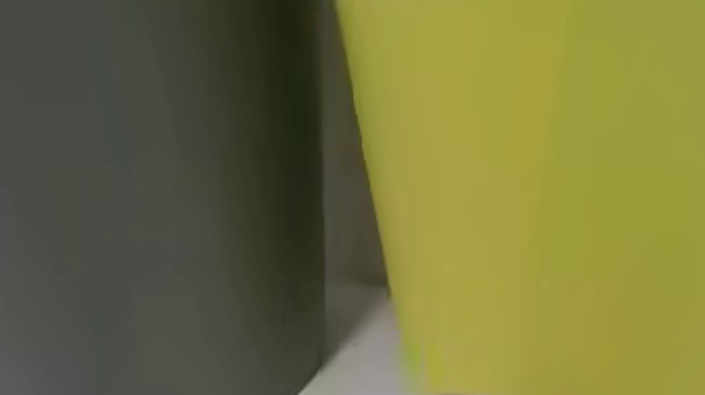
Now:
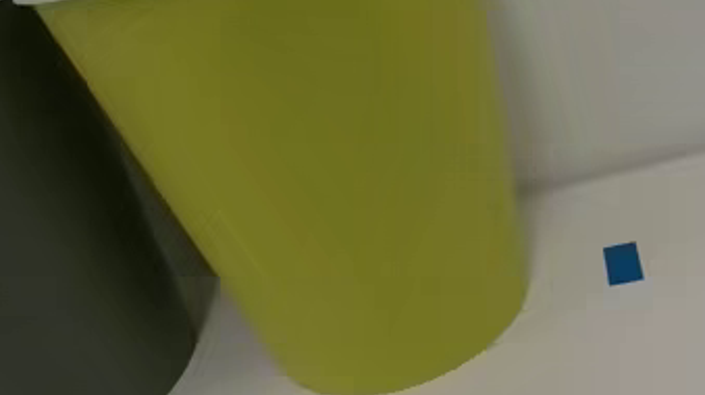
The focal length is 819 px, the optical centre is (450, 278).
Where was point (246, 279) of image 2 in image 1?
[439, 299]
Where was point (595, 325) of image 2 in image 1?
out of view
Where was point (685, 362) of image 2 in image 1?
out of view
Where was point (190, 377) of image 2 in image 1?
out of view
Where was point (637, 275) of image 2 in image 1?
out of view
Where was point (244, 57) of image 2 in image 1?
out of view
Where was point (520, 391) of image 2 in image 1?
out of view
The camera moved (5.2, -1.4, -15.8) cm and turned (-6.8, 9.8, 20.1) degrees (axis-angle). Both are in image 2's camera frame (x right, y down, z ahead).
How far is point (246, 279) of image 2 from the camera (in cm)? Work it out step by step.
Same point in image 1: (439, 299)
Lens distortion: small
Corrected for the turn = (439, 299) rotated by (6.8, -9.8, -20.1) degrees = (291, 230)
Shift in y = 230 − 279 = -49 px
Pixels from centre = 230 − 278 = -48 px
Depth = (focal length × move down − pixels from centre × move ahead) / shift = (819 × (-1.4) − (-48) × (-15.8)) / (-49) = (-1146.6 − 758.4) / (-49) = -1905 / (-49) = 38.9 cm
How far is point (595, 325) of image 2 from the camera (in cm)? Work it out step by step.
Same point in image 1: out of view, so can't triangulate
Depth ≈ 42.2 cm
